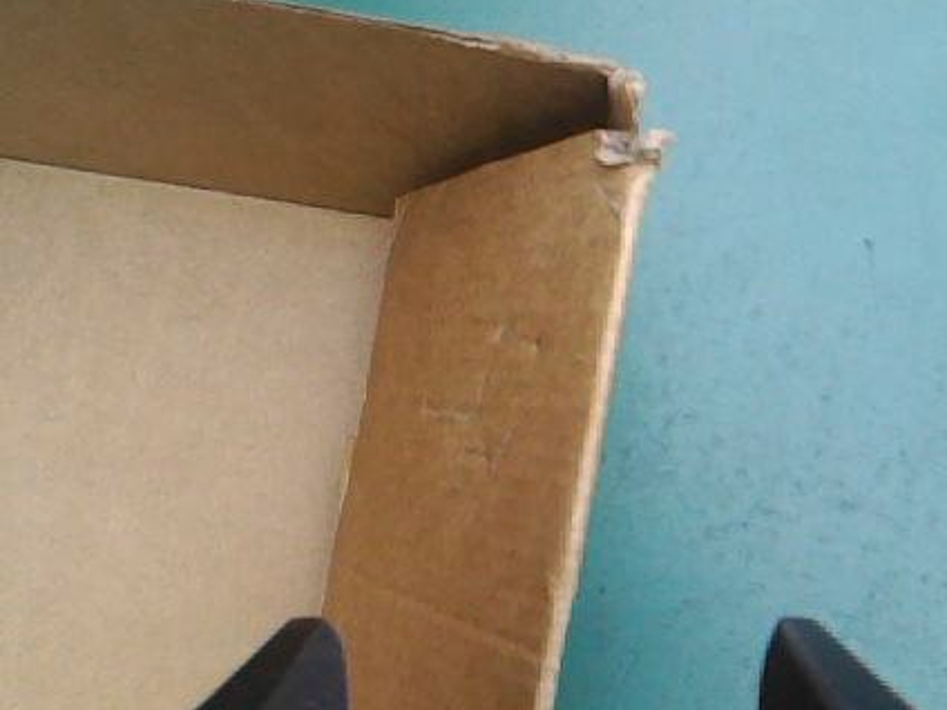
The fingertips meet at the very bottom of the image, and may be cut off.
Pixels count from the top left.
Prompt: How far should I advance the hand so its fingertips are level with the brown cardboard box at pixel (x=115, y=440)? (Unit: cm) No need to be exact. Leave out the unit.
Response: 15

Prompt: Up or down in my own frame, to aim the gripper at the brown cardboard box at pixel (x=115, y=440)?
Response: down

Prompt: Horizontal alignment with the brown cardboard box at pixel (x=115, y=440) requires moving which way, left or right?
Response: left

